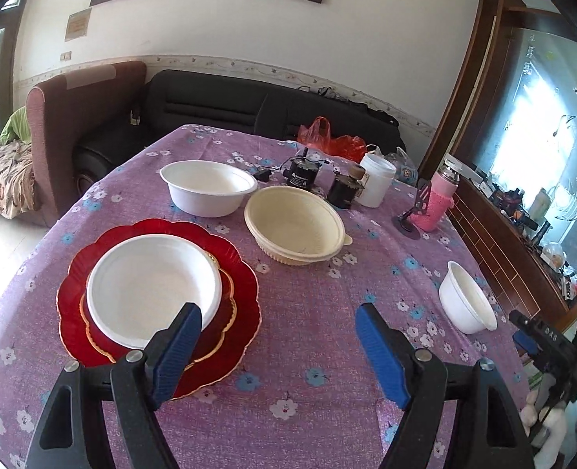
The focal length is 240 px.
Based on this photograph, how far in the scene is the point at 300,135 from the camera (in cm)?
122.2

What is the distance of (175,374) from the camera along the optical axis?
2.76 inches

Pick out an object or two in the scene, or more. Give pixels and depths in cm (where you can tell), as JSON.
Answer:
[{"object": "pink bottle", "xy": [437, 204], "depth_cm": 49.9}, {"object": "cream bowl", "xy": [295, 225], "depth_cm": 39.7}, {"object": "small white bowl", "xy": [466, 296]}, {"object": "purple flowered tablecloth", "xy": [303, 369], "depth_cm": 22.2}, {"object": "white jar", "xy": [376, 180], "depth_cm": 50.2}, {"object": "bigger white bowl", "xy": [209, 188]}]

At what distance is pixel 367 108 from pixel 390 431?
1784 mm

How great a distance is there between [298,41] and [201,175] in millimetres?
1530

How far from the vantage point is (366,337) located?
96 millimetres

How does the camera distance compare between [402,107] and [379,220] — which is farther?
[402,107]

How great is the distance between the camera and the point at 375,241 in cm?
43.8

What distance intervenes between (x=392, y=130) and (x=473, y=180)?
0.660 metres

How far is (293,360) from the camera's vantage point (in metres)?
0.228

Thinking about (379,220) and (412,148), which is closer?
(379,220)

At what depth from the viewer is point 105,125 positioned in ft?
3.441

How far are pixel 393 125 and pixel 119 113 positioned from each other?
190.1cm

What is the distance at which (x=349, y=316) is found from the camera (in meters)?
0.293

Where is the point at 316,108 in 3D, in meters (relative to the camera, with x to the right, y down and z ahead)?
(0.181, -0.803, 1.386)

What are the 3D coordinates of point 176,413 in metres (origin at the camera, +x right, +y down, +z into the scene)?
(-0.095, 0.154, 0.149)

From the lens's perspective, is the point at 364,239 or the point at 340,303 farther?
the point at 364,239

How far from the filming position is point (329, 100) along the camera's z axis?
1.415 m
